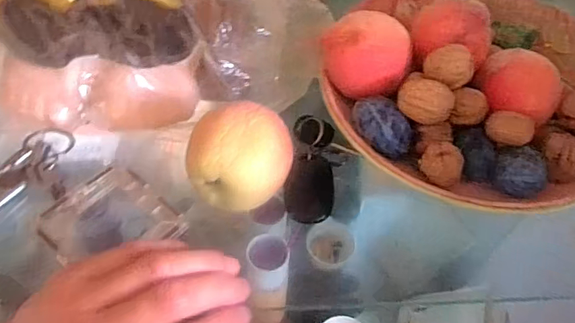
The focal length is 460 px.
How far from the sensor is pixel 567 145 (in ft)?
1.06

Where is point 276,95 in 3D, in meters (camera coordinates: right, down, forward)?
(-0.009, -0.056, 0.390)

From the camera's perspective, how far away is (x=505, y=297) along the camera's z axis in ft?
2.76

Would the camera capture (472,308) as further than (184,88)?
Yes

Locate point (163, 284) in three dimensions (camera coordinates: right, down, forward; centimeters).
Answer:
(-6.1, 6.1, 22.7)

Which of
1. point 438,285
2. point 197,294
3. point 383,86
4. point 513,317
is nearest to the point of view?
point 197,294

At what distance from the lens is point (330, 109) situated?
35.3cm

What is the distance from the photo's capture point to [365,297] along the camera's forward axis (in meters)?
1.03

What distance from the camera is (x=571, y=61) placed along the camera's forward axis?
15.67 inches

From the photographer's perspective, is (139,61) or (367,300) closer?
(139,61)

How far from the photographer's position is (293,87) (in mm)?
396

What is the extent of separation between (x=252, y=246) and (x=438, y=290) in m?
0.43

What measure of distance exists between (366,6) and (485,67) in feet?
0.43

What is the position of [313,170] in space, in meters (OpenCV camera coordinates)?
(0.019, 0.007, 0.342)

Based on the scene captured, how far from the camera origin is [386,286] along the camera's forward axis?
1014mm

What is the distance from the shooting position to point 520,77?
0.34 meters

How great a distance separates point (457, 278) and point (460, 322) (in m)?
0.09

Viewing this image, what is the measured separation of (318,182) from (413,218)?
71.1 centimetres

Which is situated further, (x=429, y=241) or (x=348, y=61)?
(x=429, y=241)

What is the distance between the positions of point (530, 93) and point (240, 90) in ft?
0.70

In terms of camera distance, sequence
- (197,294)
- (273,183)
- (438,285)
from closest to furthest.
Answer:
(197,294) → (273,183) → (438,285)

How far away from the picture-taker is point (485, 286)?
877 millimetres

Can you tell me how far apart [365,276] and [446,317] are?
197 millimetres
